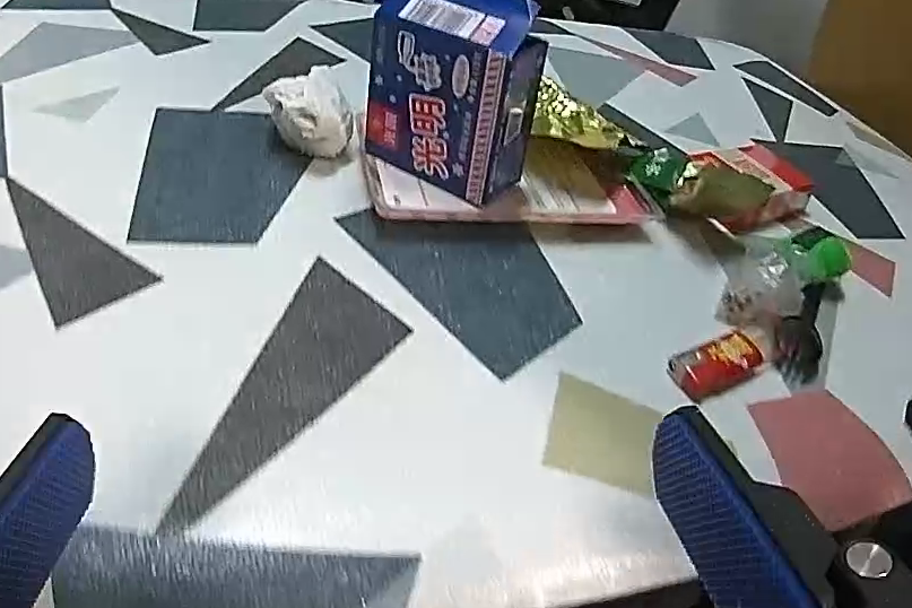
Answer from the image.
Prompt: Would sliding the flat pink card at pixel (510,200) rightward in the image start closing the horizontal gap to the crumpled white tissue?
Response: no

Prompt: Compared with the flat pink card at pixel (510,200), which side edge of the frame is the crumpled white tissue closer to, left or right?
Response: left

